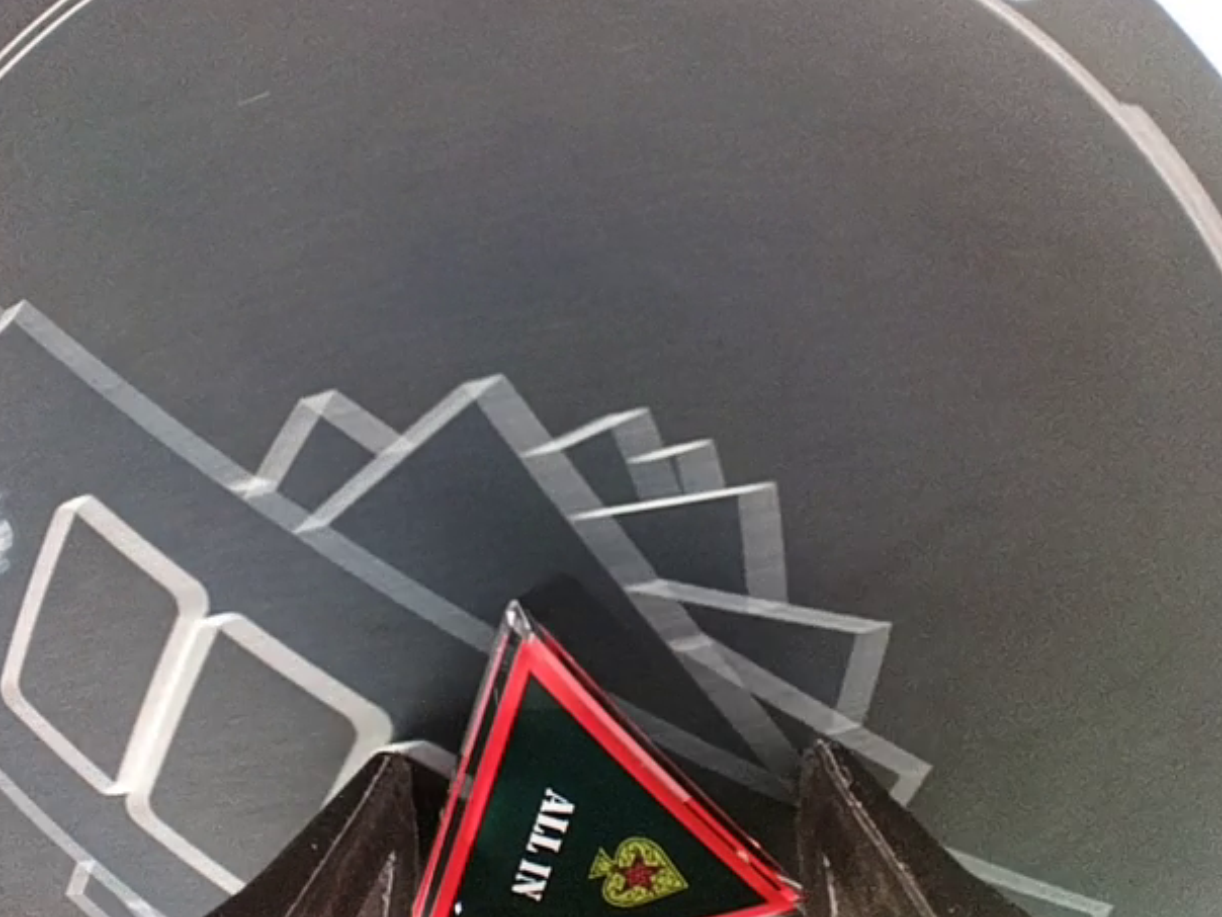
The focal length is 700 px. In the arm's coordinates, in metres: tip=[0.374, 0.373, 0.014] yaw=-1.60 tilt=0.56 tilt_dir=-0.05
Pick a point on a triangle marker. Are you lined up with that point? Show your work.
Triangle marker: pixel (581, 826)
Where the gripper would land: (609, 790)
Error right in the image ≈ -0.004 m
Error up in the image ≈ -0.002 m
Image right, in the arm's axes = (cos(yaw), sin(yaw)) = (cos(-1.60), sin(-1.60)) = (-0.029, -1.000)
Image up, in the arm's axes = (-sin(yaw), cos(yaw)) = (1.000, -0.029)
Move = error right * image right + error up * image up = -0.004 * (-0.029, -1.000) + (-0.002) * (1.000, -0.029) = (-0.002, 0.004) m
New position = tip + move = (0.374, 0.373) + (-0.002, 0.004) = (0.372, 0.377) m
Length of the move = sqrt((-0.002)^2 + 0.004^2) = 0.004 m
Lined up (within 0.02 m)? 0.004 < 0.02, so yes
